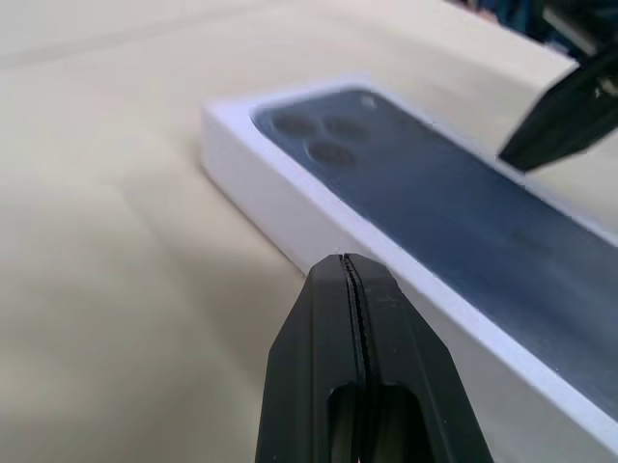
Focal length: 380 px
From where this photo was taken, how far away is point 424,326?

69 mm

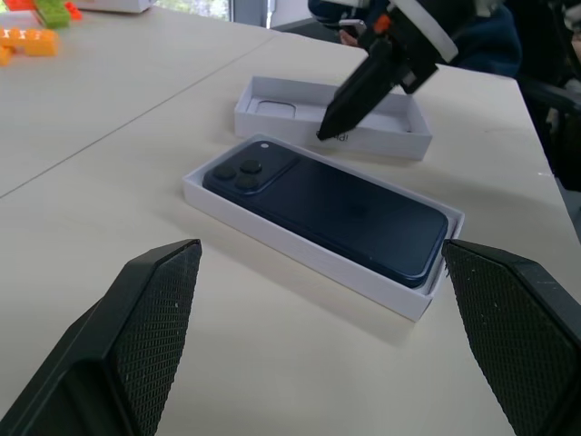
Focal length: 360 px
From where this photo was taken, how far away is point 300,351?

166 mm

